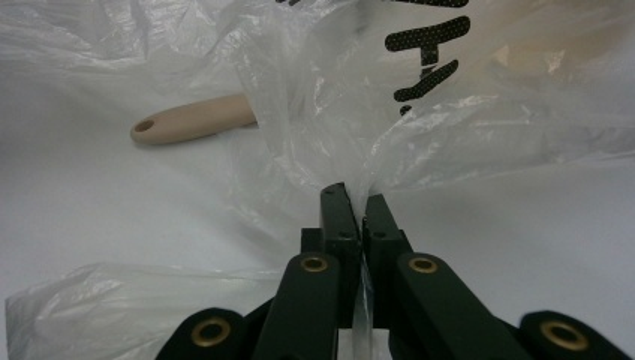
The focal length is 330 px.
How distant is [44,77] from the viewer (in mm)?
239

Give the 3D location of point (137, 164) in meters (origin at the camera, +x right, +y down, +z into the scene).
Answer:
(-0.111, -0.011, 0.201)

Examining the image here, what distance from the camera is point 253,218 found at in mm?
175

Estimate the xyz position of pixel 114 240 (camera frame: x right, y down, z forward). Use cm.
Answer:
(-11.2, 3.3, 18.0)

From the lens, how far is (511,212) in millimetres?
178

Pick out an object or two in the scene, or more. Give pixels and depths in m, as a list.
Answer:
- wooden handle (196, 119): 0.198 m

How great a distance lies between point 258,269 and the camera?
16.4cm

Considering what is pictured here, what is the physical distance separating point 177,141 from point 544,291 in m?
0.220

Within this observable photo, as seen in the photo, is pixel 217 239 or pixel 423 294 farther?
pixel 217 239

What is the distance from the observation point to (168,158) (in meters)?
0.202

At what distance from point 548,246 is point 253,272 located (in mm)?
154

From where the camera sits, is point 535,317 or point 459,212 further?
point 459,212

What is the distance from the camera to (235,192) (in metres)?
0.189

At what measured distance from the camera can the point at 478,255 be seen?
16.8cm

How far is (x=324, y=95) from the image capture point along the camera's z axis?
153 mm

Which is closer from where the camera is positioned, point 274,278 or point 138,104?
point 274,278

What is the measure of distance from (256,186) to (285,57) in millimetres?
71

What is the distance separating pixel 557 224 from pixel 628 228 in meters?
0.035
